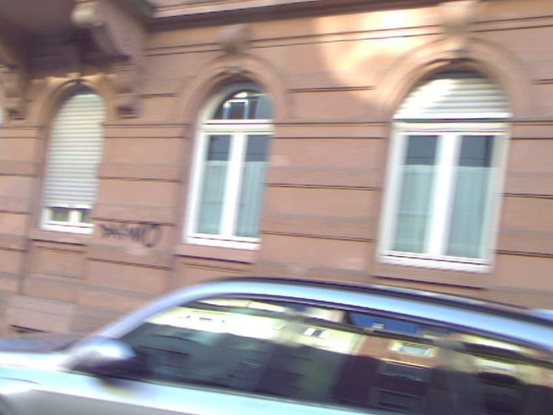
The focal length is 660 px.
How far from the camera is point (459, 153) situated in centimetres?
668

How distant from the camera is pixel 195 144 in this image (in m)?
7.65

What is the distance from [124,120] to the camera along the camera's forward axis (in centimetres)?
793

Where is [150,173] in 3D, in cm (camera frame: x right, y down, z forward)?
(-145, -38, 758)

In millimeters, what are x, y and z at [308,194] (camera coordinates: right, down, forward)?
(295, -120, 6843)

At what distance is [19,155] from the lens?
850 cm

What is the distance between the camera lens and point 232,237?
24.3 feet

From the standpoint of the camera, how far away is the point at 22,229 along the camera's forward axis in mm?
8307

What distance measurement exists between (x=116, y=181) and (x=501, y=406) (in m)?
6.02

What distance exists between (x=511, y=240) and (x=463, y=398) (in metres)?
3.59

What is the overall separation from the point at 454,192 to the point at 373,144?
875 mm

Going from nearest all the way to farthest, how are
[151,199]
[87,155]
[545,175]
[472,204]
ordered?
1. [545,175]
2. [472,204]
3. [151,199]
4. [87,155]

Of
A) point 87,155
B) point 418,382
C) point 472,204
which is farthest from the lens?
point 87,155

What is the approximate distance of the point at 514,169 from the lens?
615 cm

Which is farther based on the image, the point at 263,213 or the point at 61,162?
the point at 61,162

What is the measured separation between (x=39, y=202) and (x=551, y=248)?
234 inches

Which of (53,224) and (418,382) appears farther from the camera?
(53,224)

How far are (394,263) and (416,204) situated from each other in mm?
596

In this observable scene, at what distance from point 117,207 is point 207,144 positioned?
1.28m

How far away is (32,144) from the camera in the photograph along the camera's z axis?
8457mm

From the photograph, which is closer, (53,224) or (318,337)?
(318,337)

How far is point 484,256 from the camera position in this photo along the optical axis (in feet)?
21.0

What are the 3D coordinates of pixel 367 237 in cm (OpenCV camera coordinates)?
(84, 28, 652)
